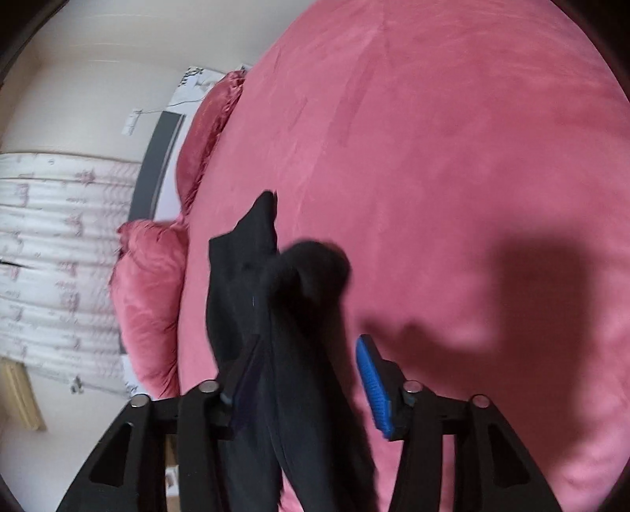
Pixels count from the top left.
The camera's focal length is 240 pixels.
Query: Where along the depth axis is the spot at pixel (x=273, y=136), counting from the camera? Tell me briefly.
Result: Approximately 14.8 inches.
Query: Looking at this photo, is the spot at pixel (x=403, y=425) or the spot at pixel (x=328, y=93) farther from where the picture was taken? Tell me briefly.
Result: The spot at pixel (x=328, y=93), by depth.
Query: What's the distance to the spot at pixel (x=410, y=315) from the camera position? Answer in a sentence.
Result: I'd estimate 5.9 inches.
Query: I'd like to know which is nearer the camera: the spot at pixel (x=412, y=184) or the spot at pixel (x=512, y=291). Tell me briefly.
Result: Looks like the spot at pixel (x=512, y=291).
